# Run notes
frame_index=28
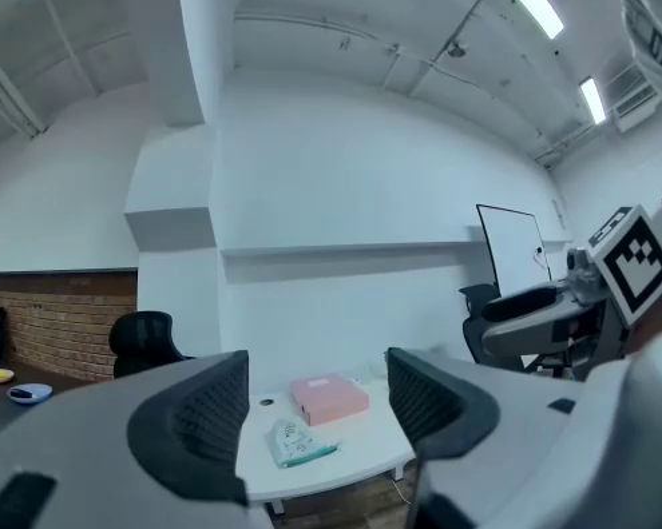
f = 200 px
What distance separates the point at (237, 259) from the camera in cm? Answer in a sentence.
The depth is 105.1 cm.
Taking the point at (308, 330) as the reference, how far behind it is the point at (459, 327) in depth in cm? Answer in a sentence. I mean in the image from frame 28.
The gap is 30.2 cm.
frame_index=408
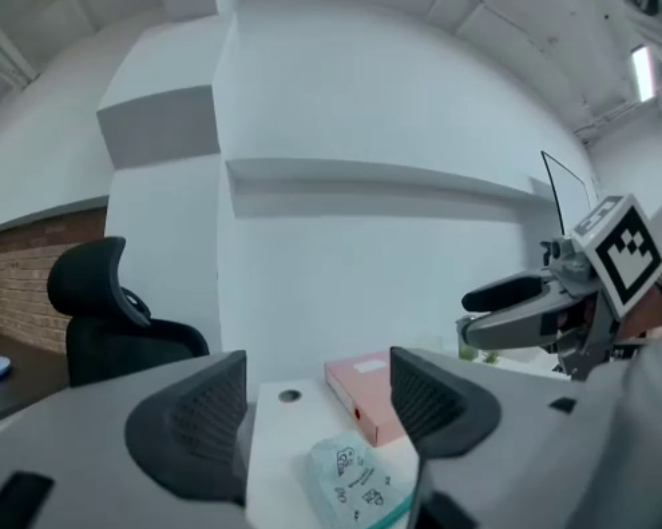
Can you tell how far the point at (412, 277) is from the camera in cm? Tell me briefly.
Somewhere near 85.3 cm.
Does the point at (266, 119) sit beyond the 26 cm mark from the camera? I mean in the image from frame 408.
yes
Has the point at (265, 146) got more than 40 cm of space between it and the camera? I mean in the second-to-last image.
yes
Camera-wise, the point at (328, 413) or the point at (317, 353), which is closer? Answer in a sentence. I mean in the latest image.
The point at (328, 413) is closer.
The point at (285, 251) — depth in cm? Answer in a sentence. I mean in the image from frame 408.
It's 73.4 cm away.
